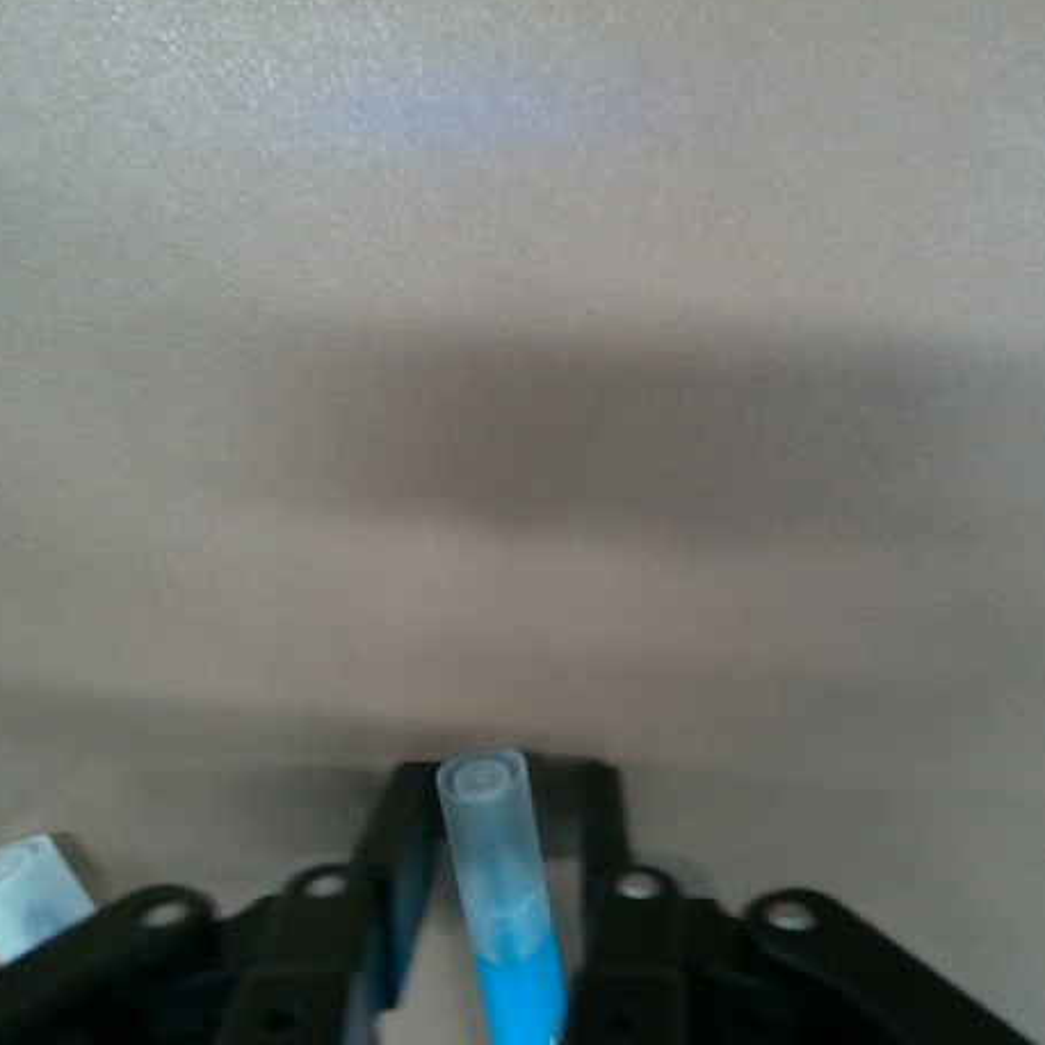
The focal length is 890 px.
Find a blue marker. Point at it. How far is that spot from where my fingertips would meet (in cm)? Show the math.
Where the fingertips would meet: at (515, 822), depth ≈ 16.4 cm
Blue marker: at (484, 788), depth ≈ 14.8 cm
Ahead = object depth - fingertip depth = 14.8 - 16.4 = -1.6 cm
Right of the fingertips ≈ -0.4 cm
Down from the fingertips ≈ -1.2 cm
Straight-line distance = sqrt(ahead^2 + right^2 + down^2) = sqrt((-1.6)^2 + (-0.4)^2 + (-1.2)^2) = 2.0 cm
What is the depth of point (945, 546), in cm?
15.0
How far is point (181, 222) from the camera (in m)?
0.13
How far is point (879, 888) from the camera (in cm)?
17.0
